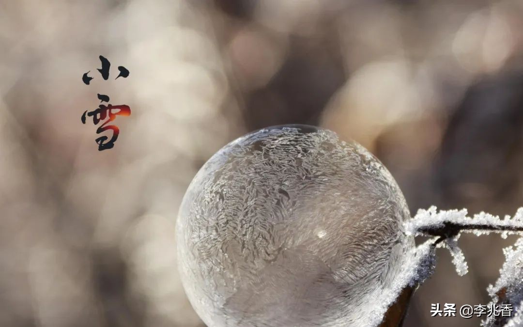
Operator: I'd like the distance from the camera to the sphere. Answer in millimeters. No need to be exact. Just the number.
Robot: 108
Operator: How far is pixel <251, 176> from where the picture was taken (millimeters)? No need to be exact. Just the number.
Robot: 112
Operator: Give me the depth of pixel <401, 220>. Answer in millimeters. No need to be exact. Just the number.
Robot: 112
